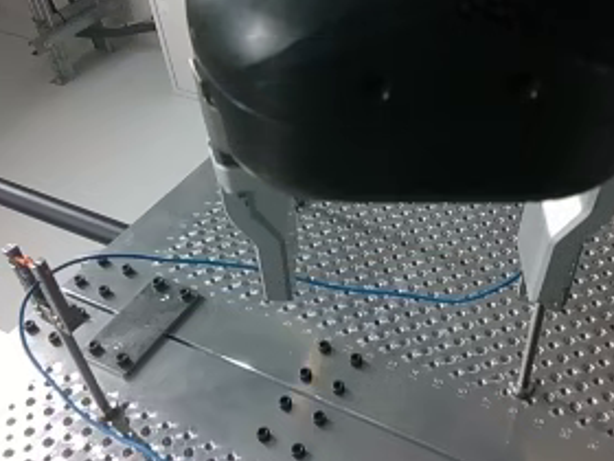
between the surface at 97,178 and the thin post at 77,350 which is further from camera
Options: the surface at 97,178 | the thin post at 77,350
the surface at 97,178
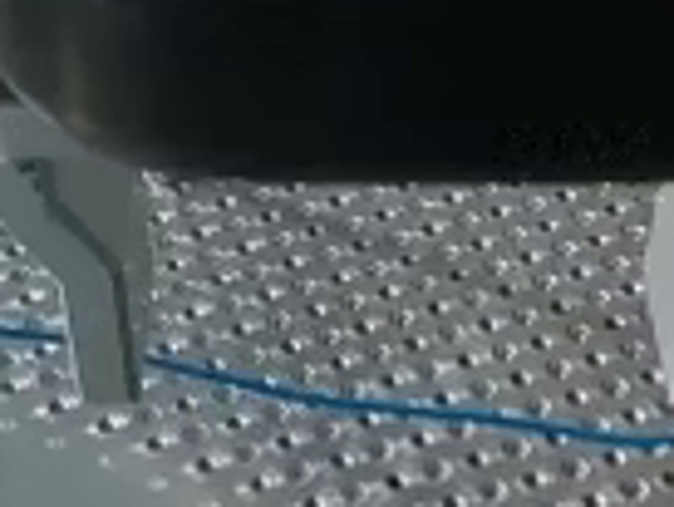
between the surface at 169,238 and the surface at 637,455 which is further from camera
Options: the surface at 637,455 | the surface at 169,238
the surface at 169,238
